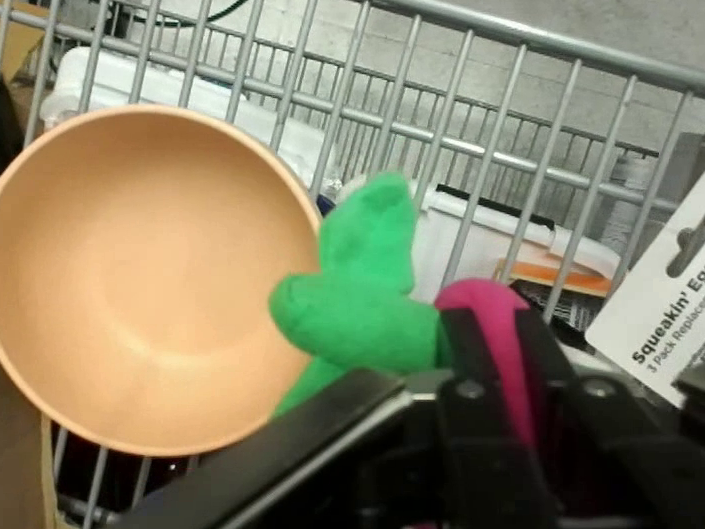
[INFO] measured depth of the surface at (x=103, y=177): 27.1 cm
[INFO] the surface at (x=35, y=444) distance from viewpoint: 31.5 cm
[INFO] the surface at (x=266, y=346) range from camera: 27.5 cm
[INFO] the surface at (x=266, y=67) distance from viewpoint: 93.4 cm
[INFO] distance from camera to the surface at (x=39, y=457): 32.0 cm
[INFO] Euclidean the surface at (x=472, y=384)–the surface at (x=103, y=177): 19.1 cm
